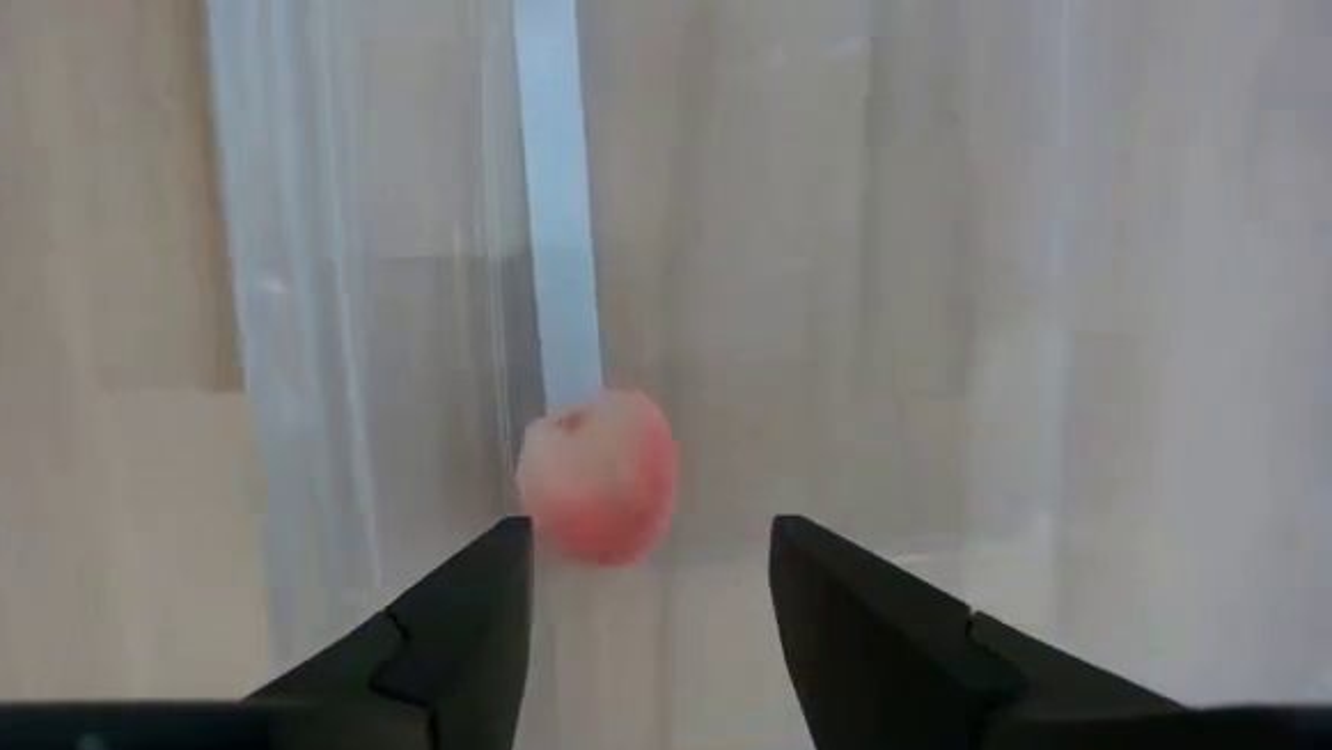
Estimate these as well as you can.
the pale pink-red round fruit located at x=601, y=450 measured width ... 3.4 centimetres
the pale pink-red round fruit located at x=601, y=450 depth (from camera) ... 14.8 centimetres
